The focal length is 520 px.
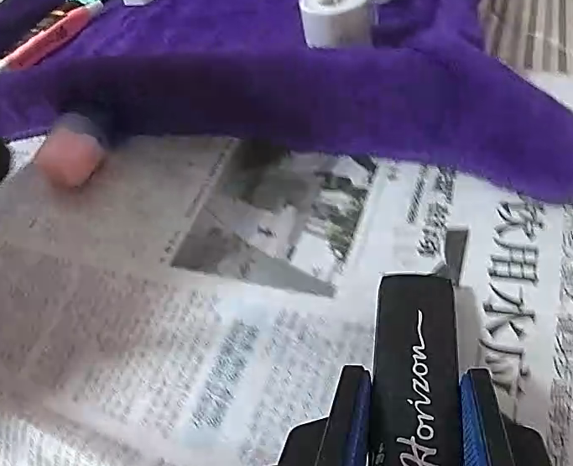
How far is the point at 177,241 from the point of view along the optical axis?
0.183 metres

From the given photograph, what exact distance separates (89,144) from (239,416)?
136 millimetres

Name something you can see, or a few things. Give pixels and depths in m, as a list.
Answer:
- newspaper (154, 353): 0.155 m

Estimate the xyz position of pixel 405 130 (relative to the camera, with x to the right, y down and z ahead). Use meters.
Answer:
(0.040, -0.035, 0.171)

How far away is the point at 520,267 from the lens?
14.2cm

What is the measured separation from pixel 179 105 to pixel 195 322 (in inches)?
3.55

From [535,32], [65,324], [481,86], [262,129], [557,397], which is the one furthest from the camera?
[535,32]

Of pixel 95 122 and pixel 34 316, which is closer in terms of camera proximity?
pixel 34 316

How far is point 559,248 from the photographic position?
0.142 m

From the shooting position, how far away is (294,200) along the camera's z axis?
18.2 centimetres

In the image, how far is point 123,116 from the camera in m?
0.217

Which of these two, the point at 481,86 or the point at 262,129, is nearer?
the point at 481,86

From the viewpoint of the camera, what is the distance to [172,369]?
150mm

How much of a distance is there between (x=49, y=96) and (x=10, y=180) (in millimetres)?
48

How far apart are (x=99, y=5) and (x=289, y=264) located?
258 mm

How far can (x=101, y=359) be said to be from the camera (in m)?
0.158

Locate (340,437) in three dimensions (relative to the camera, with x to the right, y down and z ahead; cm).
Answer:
(0.9, 3.8, 9.0)

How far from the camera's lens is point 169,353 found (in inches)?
6.06
